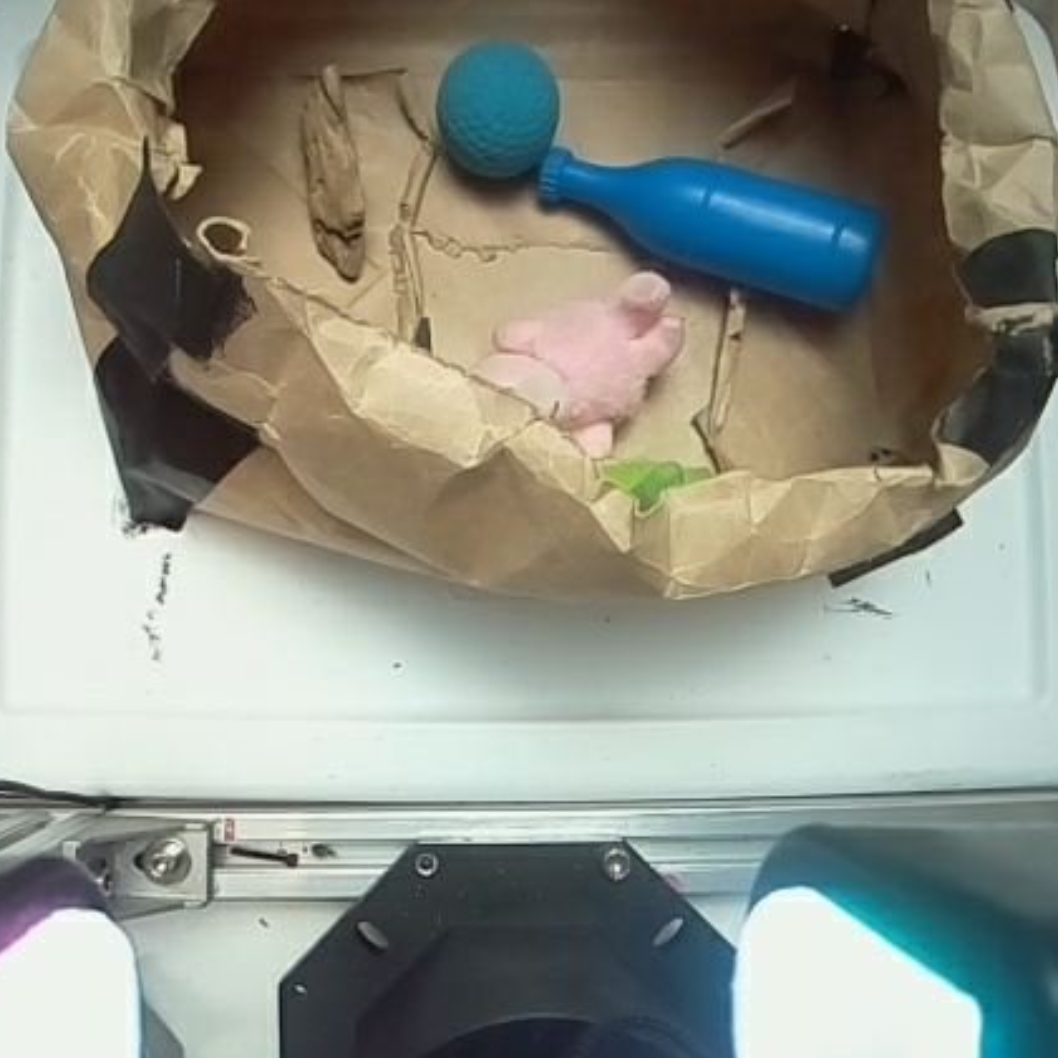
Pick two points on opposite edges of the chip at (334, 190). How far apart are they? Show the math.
True span ~ 6.0 cm
Edges: (319, 83), (346, 275)
Apparent span = sqrt((346 - 319)**2 + (275 - 83)**2) = 194 px
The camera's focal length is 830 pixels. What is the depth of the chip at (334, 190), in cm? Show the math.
Depth = focal length * true span / apparent span = 830 * 6.0 / 194 = 25.7 cm
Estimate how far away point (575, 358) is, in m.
0.25
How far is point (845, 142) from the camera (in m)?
0.27
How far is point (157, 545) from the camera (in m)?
0.27
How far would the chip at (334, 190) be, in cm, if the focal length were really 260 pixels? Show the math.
Depth = focal length * true span / apparent span = 260 * 6.0 / 194 = 8.0 cm
